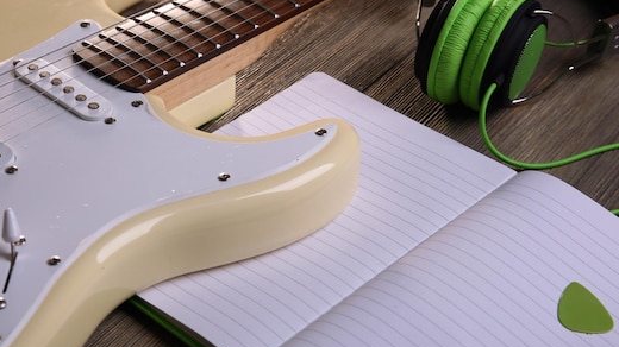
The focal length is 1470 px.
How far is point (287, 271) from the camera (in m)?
0.814
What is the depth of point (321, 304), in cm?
79.4
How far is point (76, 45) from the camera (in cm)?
88.9
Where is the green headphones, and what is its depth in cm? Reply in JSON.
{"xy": [507, 20], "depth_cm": 85.9}
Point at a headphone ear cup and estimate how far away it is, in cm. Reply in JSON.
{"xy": [449, 40], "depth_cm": 86.9}
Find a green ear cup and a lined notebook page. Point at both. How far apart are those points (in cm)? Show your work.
Green ear cup: at (487, 44), depth ≈ 86.3 cm
Lined notebook page: at (350, 241), depth ≈ 83.0 cm
Gap across the image ≈ 14.1 cm
Depth gap = 86.3 − 83.0 = 3.3 cm
Straight-line distance = √(gap across the image² + depth gap²) = √(14.1² + 3.3²) = 14.5 cm
